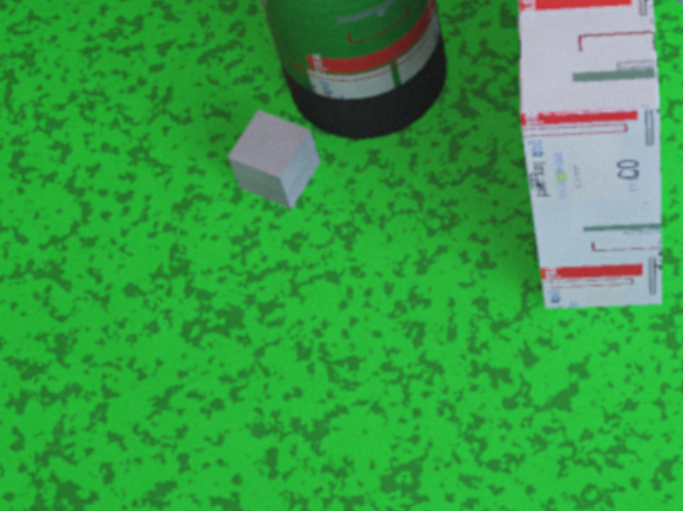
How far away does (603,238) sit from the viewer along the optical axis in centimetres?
85.2

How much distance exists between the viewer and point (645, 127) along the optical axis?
2.515 feet

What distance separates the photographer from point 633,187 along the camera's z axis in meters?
0.810

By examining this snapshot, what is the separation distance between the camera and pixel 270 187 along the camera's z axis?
956 mm

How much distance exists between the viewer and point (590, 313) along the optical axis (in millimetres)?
911
